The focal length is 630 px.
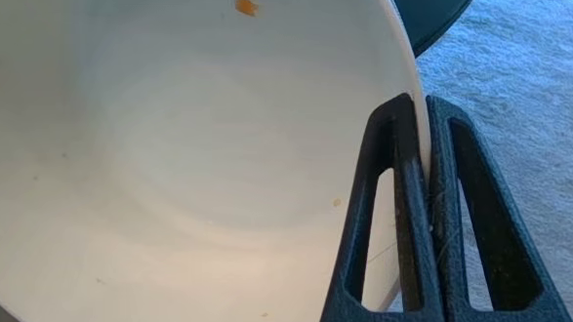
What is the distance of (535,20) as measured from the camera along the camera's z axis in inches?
47.80

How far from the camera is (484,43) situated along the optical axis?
118.9cm

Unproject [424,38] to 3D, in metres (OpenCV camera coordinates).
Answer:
(0.125, -0.110, 0.551)

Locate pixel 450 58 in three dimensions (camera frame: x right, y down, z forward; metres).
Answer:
(0.317, -0.198, 1.171)

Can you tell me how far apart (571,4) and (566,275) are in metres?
0.65

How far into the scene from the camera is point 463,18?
1.23 meters

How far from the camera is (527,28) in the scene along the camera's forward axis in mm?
1200

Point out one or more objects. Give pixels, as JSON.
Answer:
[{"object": "dish", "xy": [133, 107]}]

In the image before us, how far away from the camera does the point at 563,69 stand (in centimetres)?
111.8

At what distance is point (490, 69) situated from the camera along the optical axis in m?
1.14

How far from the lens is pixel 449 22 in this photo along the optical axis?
57.4 centimetres

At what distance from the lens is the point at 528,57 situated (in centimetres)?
115.1
